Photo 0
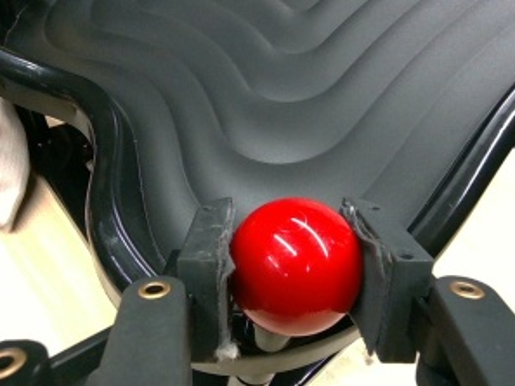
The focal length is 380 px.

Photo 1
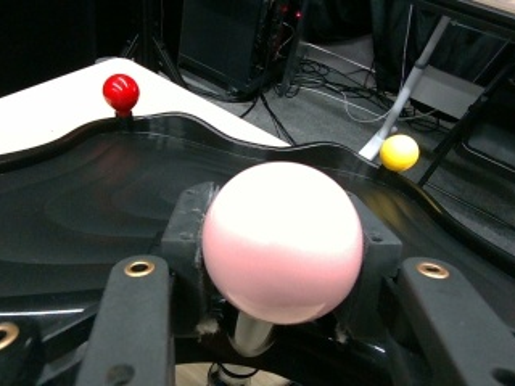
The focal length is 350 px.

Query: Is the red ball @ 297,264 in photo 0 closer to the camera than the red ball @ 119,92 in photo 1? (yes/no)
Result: yes
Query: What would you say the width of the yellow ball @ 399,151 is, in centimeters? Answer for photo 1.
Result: about 3.2 centimetres
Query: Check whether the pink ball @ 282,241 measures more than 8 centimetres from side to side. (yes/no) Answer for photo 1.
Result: no
